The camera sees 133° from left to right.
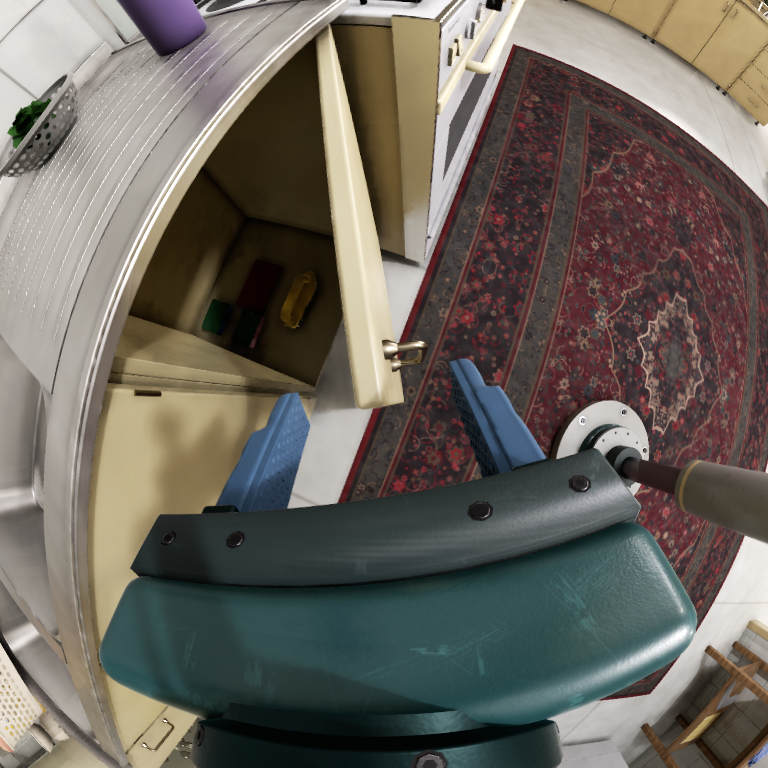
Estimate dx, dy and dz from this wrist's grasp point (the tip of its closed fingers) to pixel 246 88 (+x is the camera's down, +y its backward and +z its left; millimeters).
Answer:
(-243, -22, 107)

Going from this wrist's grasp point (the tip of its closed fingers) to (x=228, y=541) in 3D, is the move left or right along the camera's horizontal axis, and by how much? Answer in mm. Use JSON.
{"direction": "left", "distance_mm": 29}

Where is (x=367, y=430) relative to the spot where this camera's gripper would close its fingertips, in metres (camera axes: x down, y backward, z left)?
(0.130, -0.803, 0.044)

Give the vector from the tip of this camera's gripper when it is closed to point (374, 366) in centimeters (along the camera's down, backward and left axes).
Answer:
(-1.5, -2.8, 0.1)

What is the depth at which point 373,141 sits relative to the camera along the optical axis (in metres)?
0.476

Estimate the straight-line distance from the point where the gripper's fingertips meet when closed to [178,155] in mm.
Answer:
225

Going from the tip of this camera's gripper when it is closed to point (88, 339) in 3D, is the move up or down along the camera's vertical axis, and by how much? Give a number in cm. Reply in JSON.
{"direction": "up", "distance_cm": 3.7}

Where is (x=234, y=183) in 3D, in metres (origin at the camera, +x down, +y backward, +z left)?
(-0.526, -0.695, 0.392)

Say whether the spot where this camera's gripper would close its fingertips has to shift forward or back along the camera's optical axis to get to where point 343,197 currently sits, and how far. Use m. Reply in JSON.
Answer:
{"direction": "forward", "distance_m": 0.035}

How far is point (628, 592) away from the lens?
32 mm

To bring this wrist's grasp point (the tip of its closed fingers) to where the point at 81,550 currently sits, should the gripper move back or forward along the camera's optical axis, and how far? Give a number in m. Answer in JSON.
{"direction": "forward", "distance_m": 0.019}

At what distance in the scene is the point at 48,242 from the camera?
0.184 meters

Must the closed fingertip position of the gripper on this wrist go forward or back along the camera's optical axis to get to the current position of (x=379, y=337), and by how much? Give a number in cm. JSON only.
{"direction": "forward", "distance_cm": 6.0}

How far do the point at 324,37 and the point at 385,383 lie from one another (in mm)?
364

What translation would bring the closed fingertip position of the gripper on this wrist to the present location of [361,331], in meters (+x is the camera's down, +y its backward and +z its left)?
(-0.034, -0.029, 0.009)

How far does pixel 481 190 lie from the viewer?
3.177ft

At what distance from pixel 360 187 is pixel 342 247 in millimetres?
151

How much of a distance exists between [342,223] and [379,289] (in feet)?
0.530

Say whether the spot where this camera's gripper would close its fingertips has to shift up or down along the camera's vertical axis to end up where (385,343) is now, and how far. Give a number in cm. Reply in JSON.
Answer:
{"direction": "up", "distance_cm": 3.4}

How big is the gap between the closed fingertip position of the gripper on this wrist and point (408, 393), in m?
0.804
